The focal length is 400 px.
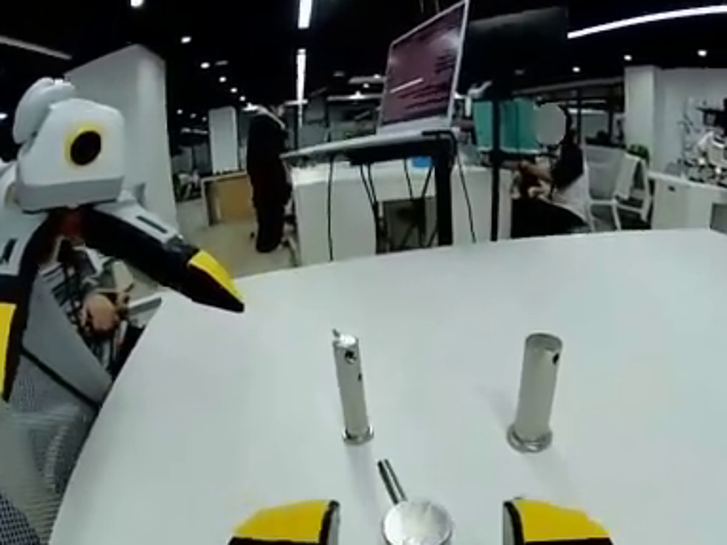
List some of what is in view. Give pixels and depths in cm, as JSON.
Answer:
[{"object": "monitor", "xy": [422, 61], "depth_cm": 70.0}]

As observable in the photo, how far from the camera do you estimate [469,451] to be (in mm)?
202

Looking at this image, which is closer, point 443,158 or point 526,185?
point 443,158

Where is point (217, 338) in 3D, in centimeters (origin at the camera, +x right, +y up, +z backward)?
(-14.4, -6.1, -37.1)

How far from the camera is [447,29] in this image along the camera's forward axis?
61.0 centimetres

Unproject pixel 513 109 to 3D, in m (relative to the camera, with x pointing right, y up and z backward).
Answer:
(0.655, 0.762, -1.634)

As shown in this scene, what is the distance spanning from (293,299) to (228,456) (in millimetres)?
250

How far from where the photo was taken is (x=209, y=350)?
34.8 cm

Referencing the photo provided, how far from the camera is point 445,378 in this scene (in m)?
0.274

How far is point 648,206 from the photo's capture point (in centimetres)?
273.4

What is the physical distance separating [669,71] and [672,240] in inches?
228.66

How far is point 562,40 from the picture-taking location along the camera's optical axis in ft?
4.626

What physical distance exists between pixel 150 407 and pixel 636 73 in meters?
6.587

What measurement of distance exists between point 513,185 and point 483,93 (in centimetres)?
65.9

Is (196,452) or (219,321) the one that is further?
(219,321)

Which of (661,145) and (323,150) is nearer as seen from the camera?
(323,150)

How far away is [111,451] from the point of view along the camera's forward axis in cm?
21.7

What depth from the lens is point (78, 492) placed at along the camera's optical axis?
0.177m
